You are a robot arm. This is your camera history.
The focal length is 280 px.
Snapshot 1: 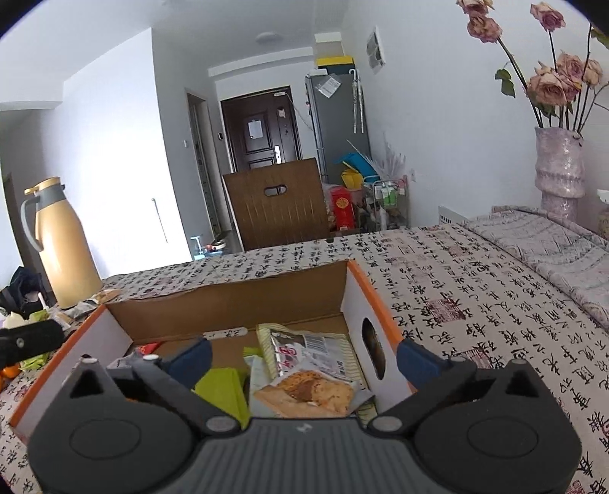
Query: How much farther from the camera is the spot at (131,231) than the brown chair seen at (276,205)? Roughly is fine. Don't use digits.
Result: one hundred forty-six centimetres
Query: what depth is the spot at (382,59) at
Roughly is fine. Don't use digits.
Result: one hundred fifty-eight centimetres
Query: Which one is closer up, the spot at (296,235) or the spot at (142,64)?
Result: the spot at (296,235)
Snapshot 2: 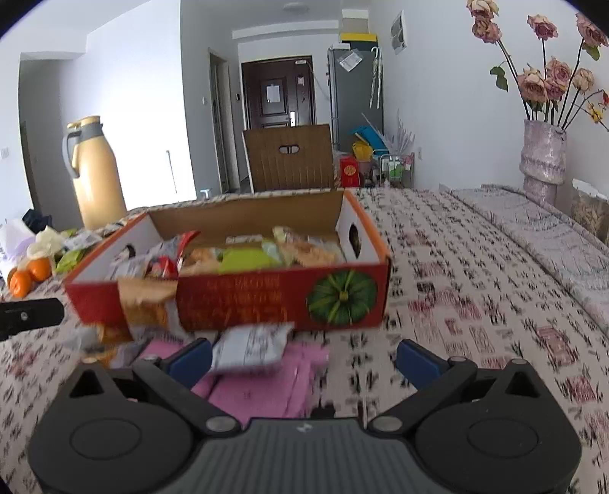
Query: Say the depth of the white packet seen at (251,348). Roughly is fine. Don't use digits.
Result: nineteen centimetres
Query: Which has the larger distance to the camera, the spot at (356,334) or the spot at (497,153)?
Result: the spot at (497,153)
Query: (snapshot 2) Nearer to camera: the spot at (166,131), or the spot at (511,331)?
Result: the spot at (511,331)
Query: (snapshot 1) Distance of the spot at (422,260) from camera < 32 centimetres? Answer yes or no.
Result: no
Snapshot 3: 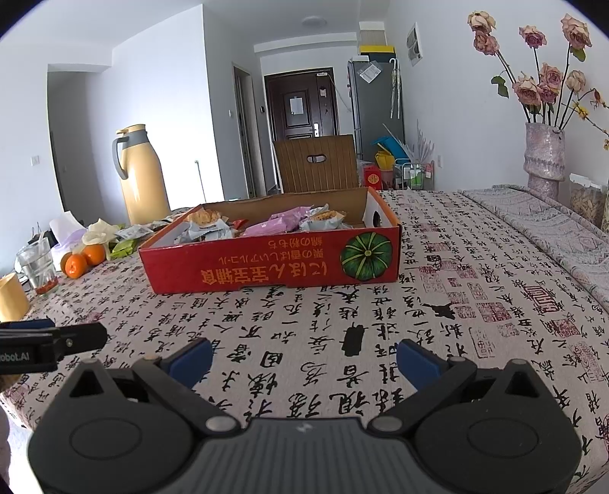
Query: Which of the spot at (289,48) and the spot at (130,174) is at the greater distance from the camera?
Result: the spot at (289,48)
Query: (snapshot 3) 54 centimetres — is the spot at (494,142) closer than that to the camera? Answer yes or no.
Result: no
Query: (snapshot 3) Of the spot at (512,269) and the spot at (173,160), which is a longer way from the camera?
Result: the spot at (173,160)
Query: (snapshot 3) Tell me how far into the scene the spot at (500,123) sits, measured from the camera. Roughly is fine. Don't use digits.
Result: eighty-seven centimetres
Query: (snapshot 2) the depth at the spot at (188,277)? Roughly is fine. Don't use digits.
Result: twenty-one centimetres
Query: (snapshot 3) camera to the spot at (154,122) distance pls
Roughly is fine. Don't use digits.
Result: two hundred forty-nine centimetres
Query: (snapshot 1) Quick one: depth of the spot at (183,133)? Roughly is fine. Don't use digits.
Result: two hundred seventy-one centimetres
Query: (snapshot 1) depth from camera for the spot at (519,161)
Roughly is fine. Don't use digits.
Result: sixty-seven centimetres
